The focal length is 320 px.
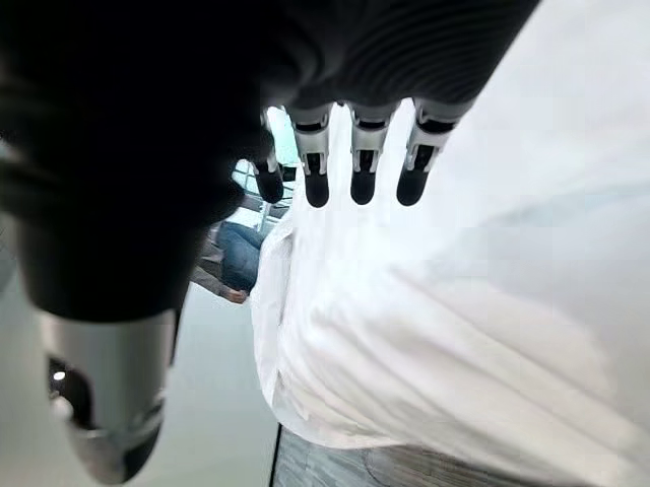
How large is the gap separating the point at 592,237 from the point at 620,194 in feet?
0.056

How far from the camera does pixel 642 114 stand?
0.369 ft

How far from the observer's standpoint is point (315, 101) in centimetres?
8.8

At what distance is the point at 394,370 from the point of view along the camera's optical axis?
0.230 meters

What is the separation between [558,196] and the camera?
0.134 m

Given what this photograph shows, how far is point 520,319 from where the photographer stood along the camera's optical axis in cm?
13.5

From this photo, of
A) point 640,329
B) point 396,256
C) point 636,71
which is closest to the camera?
point 640,329

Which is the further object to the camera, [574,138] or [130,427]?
[574,138]

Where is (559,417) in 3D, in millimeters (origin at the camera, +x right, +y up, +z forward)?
(102, -65, 131)

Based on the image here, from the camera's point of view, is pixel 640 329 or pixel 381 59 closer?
pixel 381 59

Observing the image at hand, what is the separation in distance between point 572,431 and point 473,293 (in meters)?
0.066

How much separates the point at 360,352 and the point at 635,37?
0.789 feet

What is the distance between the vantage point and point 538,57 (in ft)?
0.556

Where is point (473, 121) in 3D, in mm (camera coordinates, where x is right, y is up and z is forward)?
(108, 91, 212)

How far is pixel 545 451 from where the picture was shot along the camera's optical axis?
0.480 feet

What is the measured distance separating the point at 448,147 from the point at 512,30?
18.0cm

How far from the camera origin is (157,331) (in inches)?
2.57
